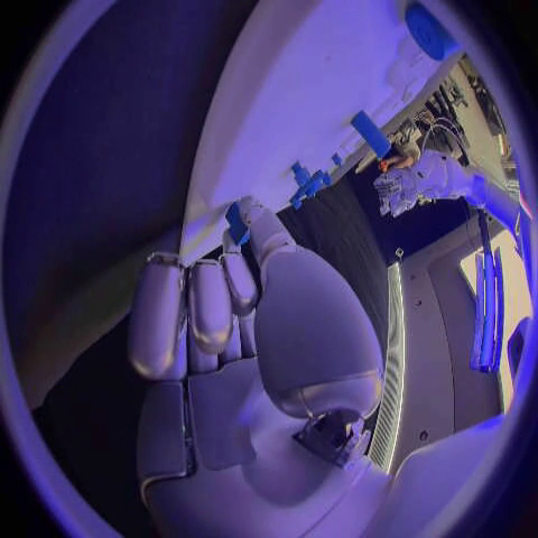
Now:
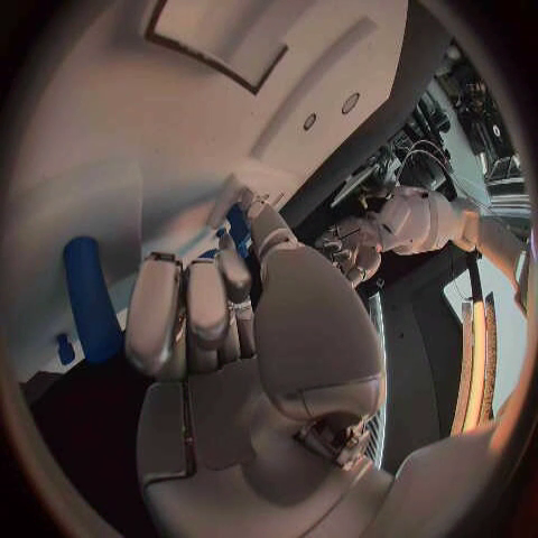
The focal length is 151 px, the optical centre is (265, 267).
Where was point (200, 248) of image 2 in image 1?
[323, 163]
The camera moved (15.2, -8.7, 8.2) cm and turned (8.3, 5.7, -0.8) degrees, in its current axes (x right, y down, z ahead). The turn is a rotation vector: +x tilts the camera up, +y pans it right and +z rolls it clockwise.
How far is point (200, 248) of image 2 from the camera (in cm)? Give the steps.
Match in image 1: (323, 163)
Lens distortion: too large to triangulate
Depth ≈ 16.5 cm
